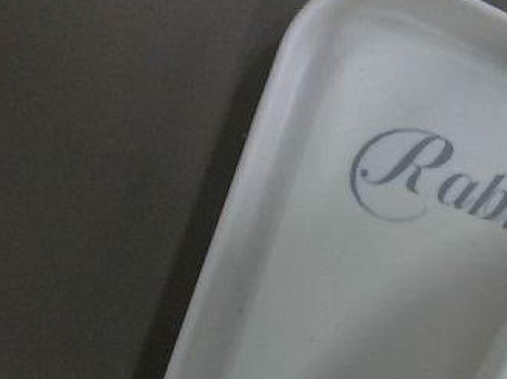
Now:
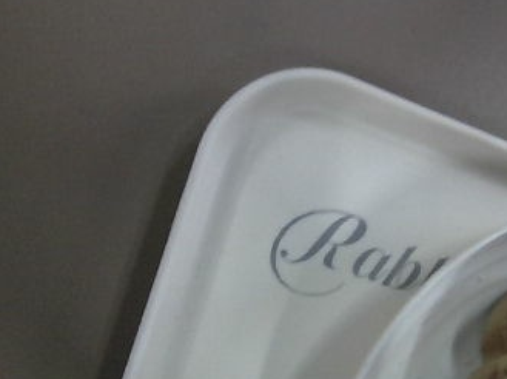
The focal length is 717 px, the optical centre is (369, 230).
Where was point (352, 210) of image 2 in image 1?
[437, 130]
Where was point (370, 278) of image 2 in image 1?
[456, 205]
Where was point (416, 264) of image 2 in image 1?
[505, 193]
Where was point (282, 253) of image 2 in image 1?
[362, 173]
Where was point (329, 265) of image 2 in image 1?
[412, 189]
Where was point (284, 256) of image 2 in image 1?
[364, 176]
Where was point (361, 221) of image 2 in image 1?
[447, 142]
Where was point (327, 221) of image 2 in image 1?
[411, 140]
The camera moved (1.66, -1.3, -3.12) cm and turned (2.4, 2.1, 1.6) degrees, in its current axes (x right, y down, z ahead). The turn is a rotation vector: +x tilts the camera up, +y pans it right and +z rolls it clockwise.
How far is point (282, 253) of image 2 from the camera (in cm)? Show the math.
Match in image 1: (362, 173)
Lens distortion: small
Corrected for the turn = (362, 173) rotated by (-2.4, -2.1, -1.6) degrees = (335, 204)
Shift in x = 335 - 282 = 53 px
Pixels from centre = 335 - 369 = -34 px
Depth = (focal length · move right - pixels from centre · move ahead) / shift = (717 · 1.66 - (-34) · (-3.12)) / 53 = (1190.22 - 106.08) / 53 = 1084.14 / 53 = 20.5 cm
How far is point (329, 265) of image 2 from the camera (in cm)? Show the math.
Match in image 1: (412, 189)
Lens distortion: small
Corrected for the turn = (412, 189) rotated by (-2.4, -2.1, -1.6) degrees = (385, 218)
Shift in x = 385 - 329 = 56 px
Pixels from centre = 385 - 369 = 16 px
Depth = (focal length · move right - pixels from centre · move ahead) / shift = (717 · 1.66 - 16 · (-3.12)) / 56 = (1190.22 - (-49.92)) / 56 = 1240.14 / 56 = 22.1 cm
